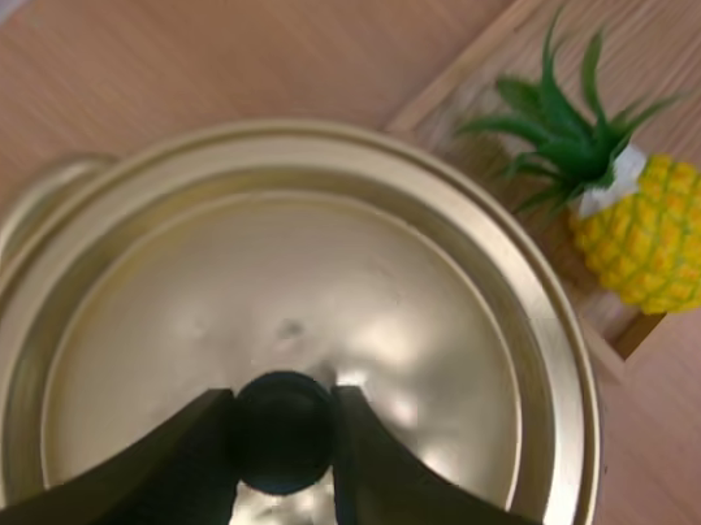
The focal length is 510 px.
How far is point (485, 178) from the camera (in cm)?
23.9
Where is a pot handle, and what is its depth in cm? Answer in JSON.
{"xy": [29, 213], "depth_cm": 13.5}
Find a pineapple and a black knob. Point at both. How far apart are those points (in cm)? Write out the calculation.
Pineapple: pixel (660, 233), depth ≈ 19.2 cm
Black knob: pixel (284, 430), depth ≈ 12.1 cm
Gap in the image plane ≈ 14.6 cm
Depth gap = 19.2 − 12.1 = 7.1 cm
Straight-line distance = √(gap in the image plane² + depth gap²) = √(14.6² + 7.1²) = 16.2 cm
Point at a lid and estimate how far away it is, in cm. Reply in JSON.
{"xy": [282, 337], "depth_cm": 15.6}
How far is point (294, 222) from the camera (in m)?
0.152
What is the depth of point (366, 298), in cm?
15.7
